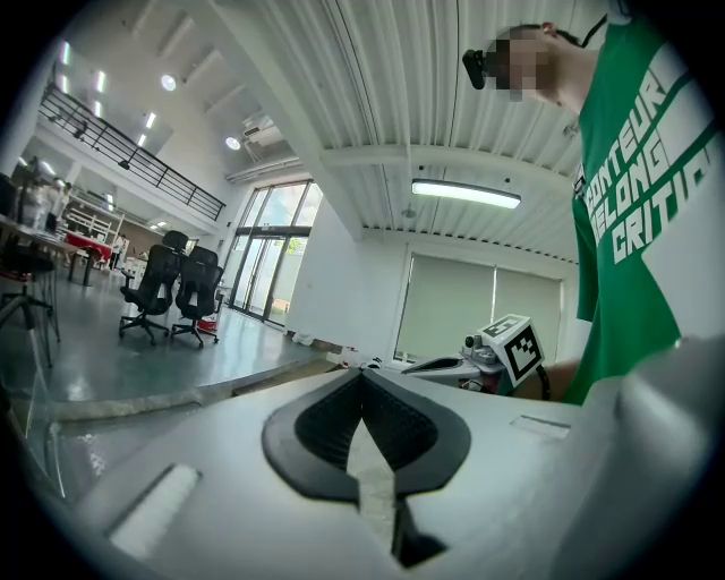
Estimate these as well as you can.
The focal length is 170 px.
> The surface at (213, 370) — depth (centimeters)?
About 121.4 cm from the camera.
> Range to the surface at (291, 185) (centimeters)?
Roughly 498.6 cm from the viewpoint.
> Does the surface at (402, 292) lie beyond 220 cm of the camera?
yep
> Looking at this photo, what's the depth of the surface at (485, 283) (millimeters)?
I'd estimate 2974 mm.
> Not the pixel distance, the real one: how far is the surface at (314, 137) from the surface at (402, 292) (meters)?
I get 2.764 m.
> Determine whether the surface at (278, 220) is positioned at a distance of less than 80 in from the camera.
nope
